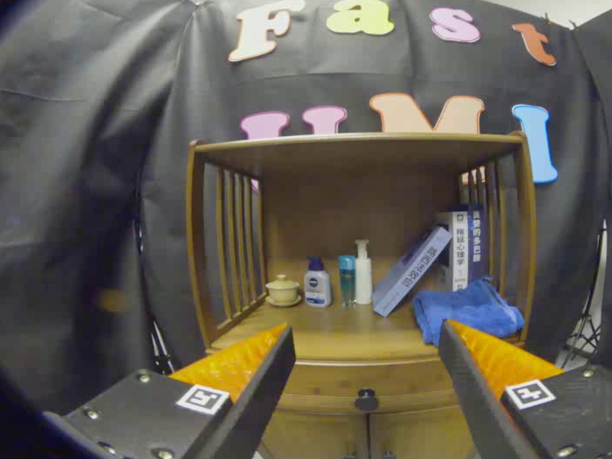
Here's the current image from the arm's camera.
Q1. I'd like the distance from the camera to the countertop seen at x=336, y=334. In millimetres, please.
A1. The countertop seen at x=336, y=334 sits about 506 millimetres away.

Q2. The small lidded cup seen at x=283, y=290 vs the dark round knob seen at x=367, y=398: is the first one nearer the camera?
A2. No.

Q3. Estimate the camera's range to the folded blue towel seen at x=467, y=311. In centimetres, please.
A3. Around 40.4 centimetres.

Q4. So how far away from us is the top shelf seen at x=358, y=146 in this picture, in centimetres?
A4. Roughly 43.4 centimetres.

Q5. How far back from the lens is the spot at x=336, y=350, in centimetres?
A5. I'd say 43.7 centimetres.

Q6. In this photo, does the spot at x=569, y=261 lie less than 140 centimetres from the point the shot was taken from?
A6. Yes.

